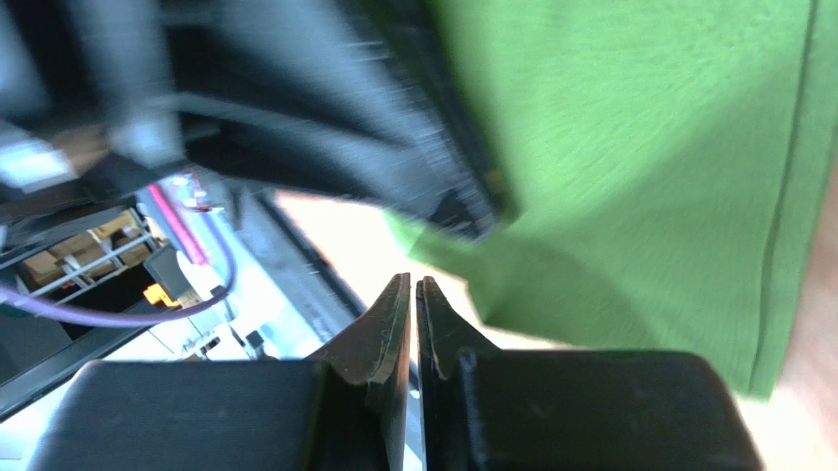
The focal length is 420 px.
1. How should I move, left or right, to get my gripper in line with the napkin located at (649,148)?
Right
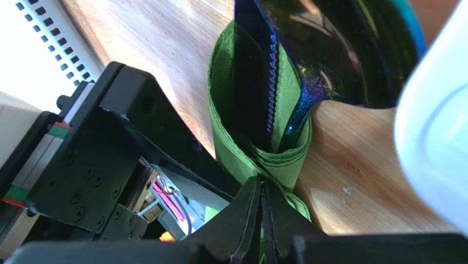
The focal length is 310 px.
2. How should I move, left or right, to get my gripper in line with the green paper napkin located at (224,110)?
Left
